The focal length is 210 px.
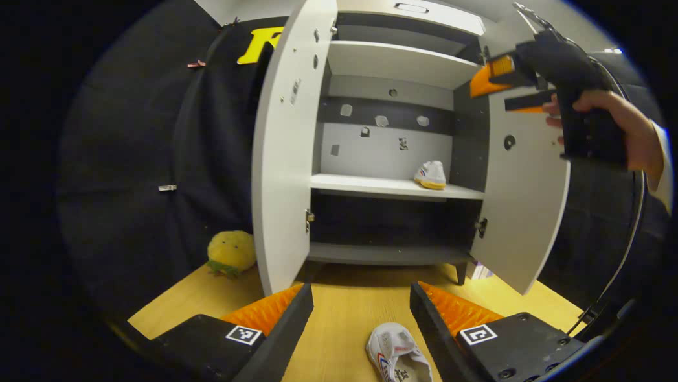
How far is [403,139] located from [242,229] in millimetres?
856

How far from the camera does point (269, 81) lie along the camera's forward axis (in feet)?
0.680

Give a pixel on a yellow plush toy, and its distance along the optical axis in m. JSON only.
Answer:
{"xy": [231, 251], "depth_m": 0.559}

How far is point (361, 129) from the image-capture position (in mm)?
726

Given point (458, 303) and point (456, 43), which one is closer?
point (458, 303)

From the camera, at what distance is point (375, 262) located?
19.36 inches

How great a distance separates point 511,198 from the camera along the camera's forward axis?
338 millimetres

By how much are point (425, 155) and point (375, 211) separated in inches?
12.11

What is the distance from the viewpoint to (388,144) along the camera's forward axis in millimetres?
728

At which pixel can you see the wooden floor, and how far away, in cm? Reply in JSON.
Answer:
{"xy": [342, 336], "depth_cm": 34.0}

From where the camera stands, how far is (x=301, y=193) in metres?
0.409

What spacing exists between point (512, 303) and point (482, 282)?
0.483 ft

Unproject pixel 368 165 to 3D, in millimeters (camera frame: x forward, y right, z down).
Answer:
(746, 108, -105)

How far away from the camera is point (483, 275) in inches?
19.95

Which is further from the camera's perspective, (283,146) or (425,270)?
(425,270)

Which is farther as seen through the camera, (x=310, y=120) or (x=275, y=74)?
(x=310, y=120)

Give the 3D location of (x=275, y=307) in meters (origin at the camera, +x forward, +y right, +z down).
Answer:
(0.111, -0.044, 0.085)

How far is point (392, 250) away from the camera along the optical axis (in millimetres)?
543

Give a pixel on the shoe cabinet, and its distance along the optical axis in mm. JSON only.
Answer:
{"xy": [394, 63], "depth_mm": 530}

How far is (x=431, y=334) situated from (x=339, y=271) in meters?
0.577
